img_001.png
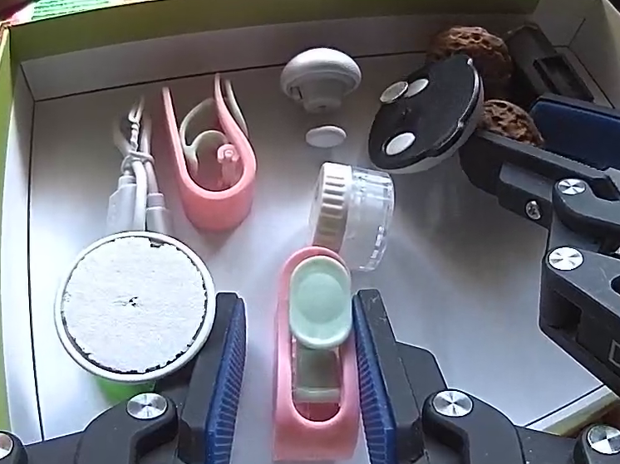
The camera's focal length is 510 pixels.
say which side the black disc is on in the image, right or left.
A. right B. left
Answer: A
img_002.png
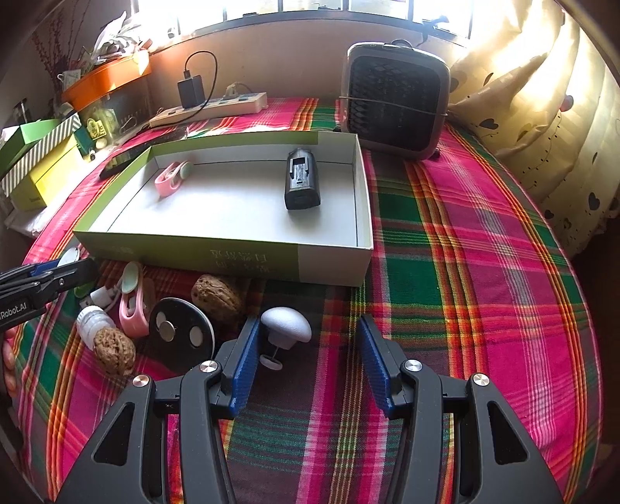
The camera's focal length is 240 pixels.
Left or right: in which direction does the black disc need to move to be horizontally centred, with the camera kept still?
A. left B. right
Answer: B
